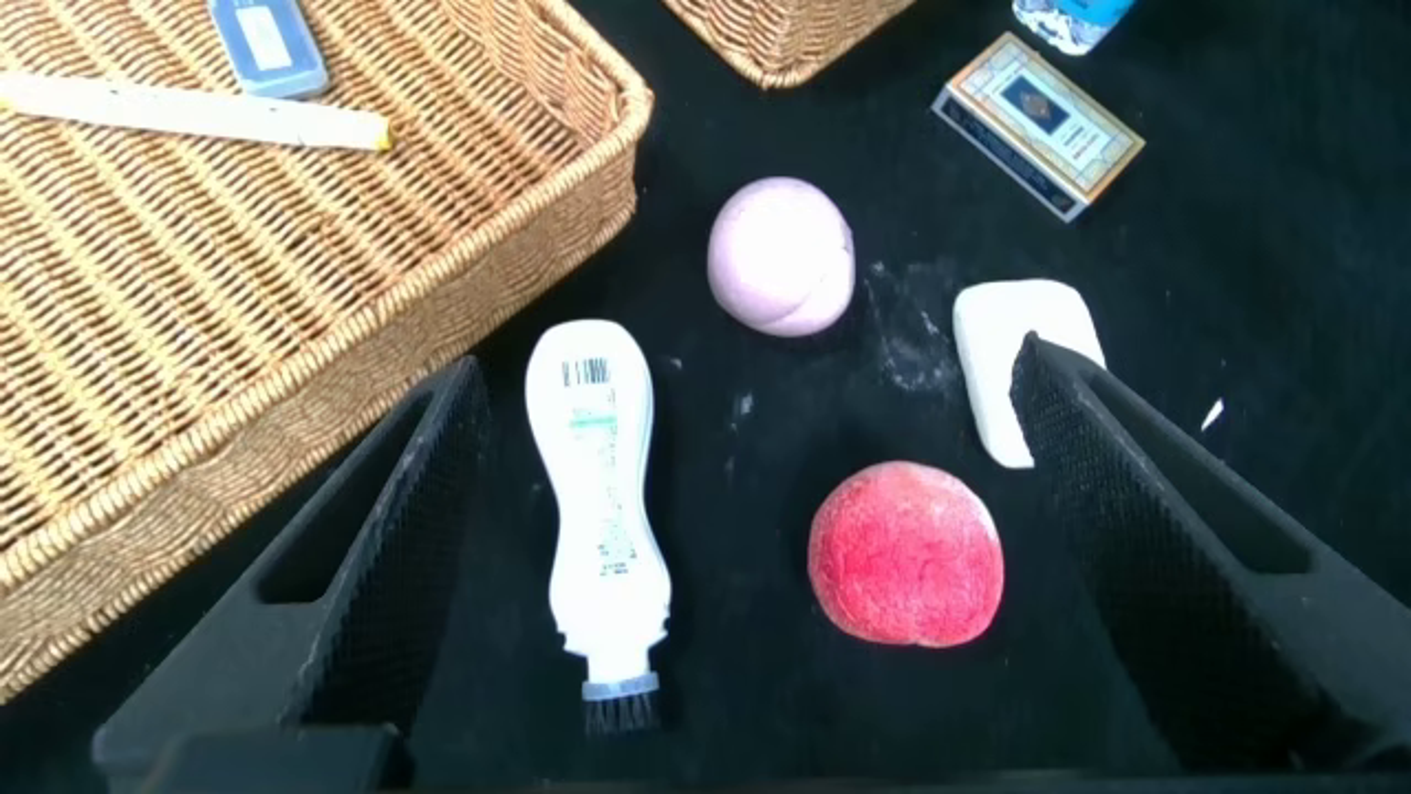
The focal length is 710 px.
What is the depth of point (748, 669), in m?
0.274
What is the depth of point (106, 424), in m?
0.264
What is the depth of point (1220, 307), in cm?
37.1
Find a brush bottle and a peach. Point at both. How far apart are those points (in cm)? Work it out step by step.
Brush bottle: at (600, 508), depth: about 25.2 cm
Peach: at (905, 554), depth: about 23.4 cm
Offset in the image plane: about 10.3 cm
Depth offset = 25.2 - 23.4 = 1.8 cm
Distance = sqrt(offset in the image plane^2 + depth offset^2) = sqrt(10.3^2 + 1.8^2) = 10.5 cm
